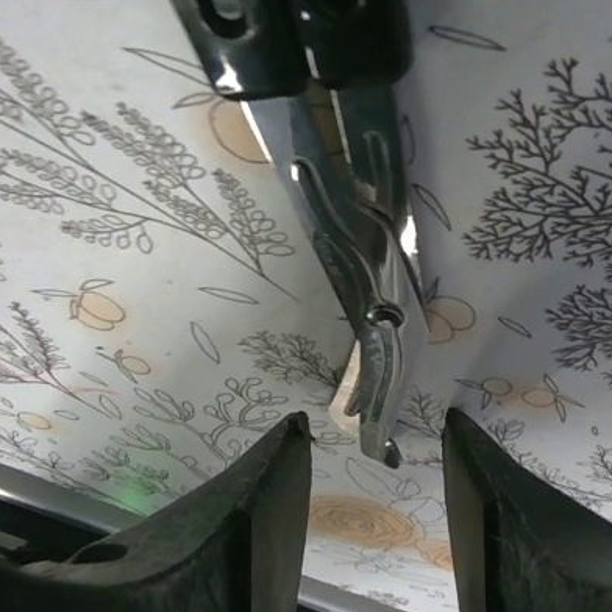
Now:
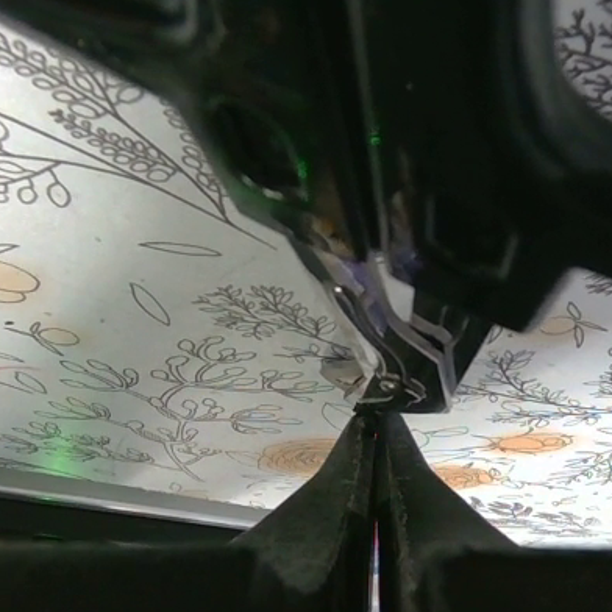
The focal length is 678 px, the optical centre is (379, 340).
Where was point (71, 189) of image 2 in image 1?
[153, 240]
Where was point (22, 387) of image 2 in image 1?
[103, 411]
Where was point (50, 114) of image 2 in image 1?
[144, 183]
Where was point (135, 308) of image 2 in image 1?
[193, 344]
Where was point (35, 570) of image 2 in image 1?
on the gripper
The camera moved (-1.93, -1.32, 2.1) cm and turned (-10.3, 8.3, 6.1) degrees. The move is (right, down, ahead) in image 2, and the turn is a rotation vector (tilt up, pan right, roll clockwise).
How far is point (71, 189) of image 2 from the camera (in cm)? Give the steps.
Match in image 1: (153, 240)
Lens distortion: small
Corrected for the turn = (153, 240) rotated by (10.3, -8.3, -6.1) degrees = (7, 133)
Disparity in x = 7 - 71 = -64 px
Pixels from centre = 7 - 379 = -372 px
Depth = (focal length * move right - pixels from centre * move ahead) / disparity = (678 * (-1.93) - (-372) * 2.1) / (-64) = (-1308.54 - (-781.2)) / (-64) = -527.34 / (-64) = 8.2 cm
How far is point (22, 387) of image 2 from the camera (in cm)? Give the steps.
Match in image 1: (103, 411)
Lens distortion: small
Corrected for the turn = (103, 411) rotated by (10.3, -8.3, -6.1) degrees = (-14, 326)
Disparity in y = 326 - 387 = -61 px
Pixels from centre = 326 - 340 = -14 px
Depth = (focal length * move down - pixels from centre * move ahead) / disparity = (678 * (-1.32) - (-14) * 2.1) / (-61) = (-894.96 - (-29.4)) / (-61) = -865.56 / (-61) = 14.2 cm
